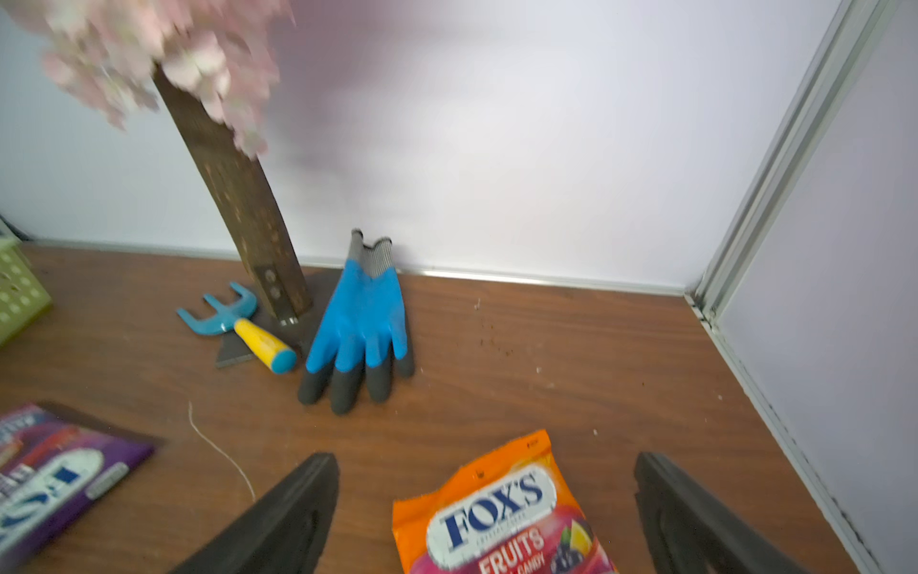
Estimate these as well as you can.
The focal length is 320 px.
Which way does the brown trunk travel if it's shoved outward, away from the photo's middle, right or left?
A: left
B: right
A
If this photo were flipped upside down, would the yellow handle appear above the brown trunk?
A: yes
B: no
A
In top-left-origin pixel coordinates, would checking whether the y of the yellow handle is below the y of the brown trunk numerically return true?
A: no
B: yes
A
If a curtain were drawn across the photo starting from the right edge, would the brown trunk be hidden before the centre is?
A: no
B: yes
A
Would taping a card over the left half of the image leave the yellow handle mostly uncovered?
A: yes
B: no
B
